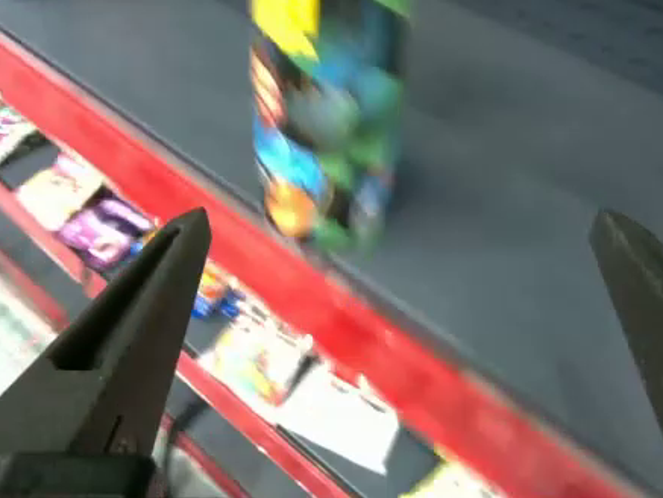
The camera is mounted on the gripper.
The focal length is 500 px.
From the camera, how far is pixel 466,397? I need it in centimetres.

22

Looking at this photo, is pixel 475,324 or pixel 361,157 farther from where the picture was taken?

pixel 475,324

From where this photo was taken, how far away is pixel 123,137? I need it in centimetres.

31

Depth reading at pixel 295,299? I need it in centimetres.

26

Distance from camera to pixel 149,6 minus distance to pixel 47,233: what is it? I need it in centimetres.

-38

